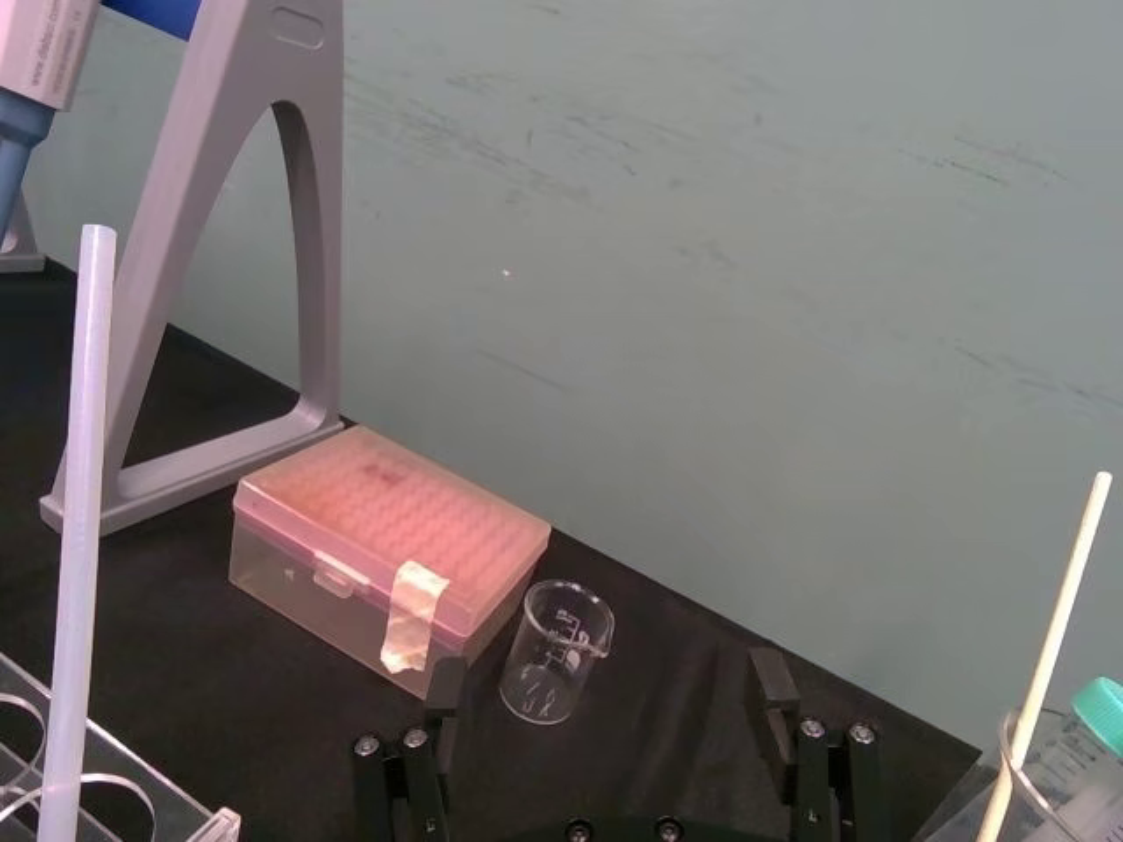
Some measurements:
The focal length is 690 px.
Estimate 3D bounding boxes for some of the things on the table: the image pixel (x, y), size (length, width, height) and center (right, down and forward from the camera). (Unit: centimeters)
- small glass beaker: [565, 628], [3.8, 3.2, 4.7], [-0.4, 10.1, 29.6] cm

